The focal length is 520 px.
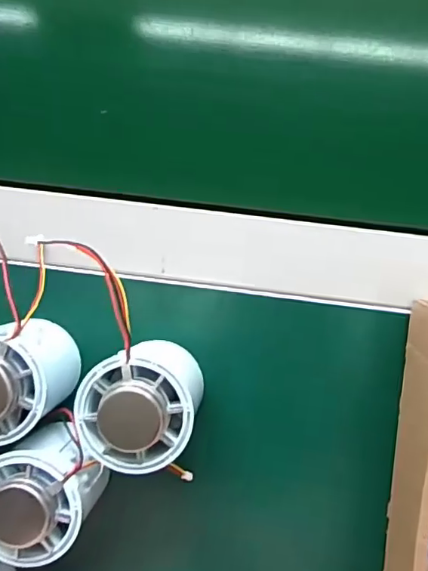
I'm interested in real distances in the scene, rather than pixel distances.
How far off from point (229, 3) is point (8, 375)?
973mm

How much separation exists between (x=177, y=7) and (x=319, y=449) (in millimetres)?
947

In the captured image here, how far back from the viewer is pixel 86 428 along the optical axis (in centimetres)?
24.7

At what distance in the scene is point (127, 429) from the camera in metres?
0.24

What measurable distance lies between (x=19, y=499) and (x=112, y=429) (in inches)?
2.10

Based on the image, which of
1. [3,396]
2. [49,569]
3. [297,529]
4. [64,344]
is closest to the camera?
[3,396]

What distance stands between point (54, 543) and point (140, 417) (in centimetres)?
7.5

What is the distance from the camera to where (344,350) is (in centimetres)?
32.1

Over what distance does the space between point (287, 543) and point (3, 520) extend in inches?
6.44

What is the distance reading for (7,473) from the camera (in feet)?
0.85

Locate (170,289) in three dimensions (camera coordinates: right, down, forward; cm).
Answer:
(-2.6, 0.3, 32.3)

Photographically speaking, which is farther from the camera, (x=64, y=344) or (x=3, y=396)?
(x=64, y=344)

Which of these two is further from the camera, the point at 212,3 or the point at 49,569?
the point at 212,3

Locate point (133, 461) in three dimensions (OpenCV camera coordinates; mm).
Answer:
(-37, 82, 246)

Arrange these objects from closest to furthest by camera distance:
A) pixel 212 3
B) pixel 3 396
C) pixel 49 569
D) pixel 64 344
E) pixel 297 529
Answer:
1. pixel 3 396
2. pixel 64 344
3. pixel 297 529
4. pixel 49 569
5. pixel 212 3

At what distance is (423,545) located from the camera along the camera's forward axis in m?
0.21

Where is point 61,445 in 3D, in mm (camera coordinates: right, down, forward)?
(-77, 81, 270)

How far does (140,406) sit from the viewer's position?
24.7cm

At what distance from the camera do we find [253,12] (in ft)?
3.32

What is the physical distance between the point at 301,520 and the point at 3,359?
196 millimetres

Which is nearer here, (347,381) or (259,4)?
(347,381)

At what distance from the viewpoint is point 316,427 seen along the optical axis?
1.055 feet

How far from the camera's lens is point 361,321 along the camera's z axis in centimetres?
31.7
